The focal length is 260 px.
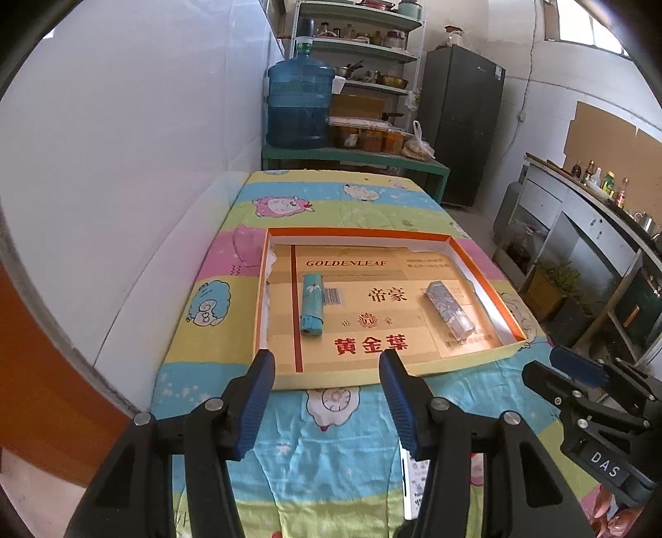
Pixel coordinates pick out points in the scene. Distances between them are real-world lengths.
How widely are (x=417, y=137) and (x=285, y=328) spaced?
41.73 inches

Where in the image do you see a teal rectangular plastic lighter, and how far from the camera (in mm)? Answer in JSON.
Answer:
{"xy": [311, 305], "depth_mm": 268}

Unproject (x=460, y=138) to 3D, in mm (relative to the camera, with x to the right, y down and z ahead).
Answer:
(1079, -1223, 1592)

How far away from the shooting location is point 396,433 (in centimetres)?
18.5

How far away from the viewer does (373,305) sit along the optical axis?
0.29m

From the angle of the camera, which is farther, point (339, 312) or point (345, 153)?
point (345, 153)

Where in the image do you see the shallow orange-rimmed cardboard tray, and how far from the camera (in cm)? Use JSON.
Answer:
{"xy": [488, 286], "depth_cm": 30.3}

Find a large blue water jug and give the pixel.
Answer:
(299, 106)

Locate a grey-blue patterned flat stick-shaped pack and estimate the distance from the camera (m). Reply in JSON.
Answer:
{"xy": [449, 311], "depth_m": 0.274}

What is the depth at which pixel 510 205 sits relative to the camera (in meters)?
1.36

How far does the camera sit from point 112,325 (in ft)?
0.47

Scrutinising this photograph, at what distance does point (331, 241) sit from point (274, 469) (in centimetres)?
30.5

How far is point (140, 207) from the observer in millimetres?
179

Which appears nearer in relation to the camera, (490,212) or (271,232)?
(271,232)

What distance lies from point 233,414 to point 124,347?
16.3 cm

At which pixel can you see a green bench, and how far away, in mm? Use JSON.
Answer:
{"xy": [356, 159], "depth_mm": 924}

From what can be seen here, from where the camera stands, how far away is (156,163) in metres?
0.19

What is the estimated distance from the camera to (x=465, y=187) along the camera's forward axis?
190.8 cm

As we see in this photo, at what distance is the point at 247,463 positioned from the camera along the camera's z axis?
155mm

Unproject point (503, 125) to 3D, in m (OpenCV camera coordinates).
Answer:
(1.559, -1.453, 1.488)

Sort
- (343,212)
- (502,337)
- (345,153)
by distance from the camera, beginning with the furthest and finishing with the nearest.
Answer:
(345,153)
(343,212)
(502,337)

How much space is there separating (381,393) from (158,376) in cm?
21.3
